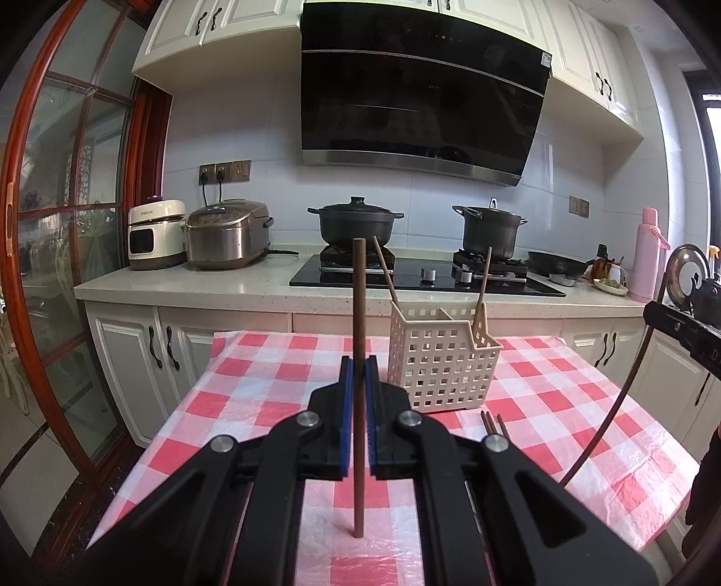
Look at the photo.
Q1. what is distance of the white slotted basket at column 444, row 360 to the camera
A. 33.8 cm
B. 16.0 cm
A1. A

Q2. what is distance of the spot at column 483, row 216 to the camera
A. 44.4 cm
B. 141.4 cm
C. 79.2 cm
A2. C

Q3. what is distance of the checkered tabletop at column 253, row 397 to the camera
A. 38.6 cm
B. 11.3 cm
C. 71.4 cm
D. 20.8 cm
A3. A

